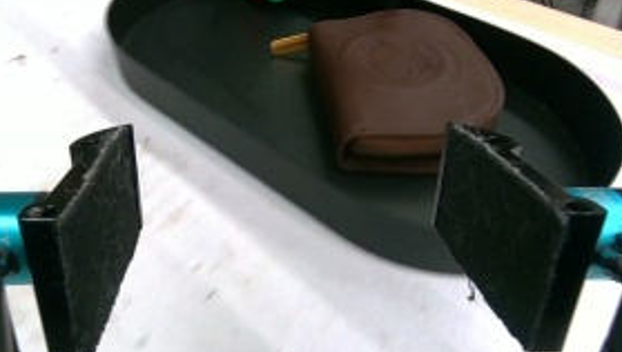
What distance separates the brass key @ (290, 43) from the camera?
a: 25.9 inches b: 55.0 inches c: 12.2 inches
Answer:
c: 12.2 inches
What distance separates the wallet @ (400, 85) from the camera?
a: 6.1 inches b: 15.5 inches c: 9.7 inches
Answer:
c: 9.7 inches
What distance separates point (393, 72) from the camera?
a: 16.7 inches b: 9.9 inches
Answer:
b: 9.9 inches
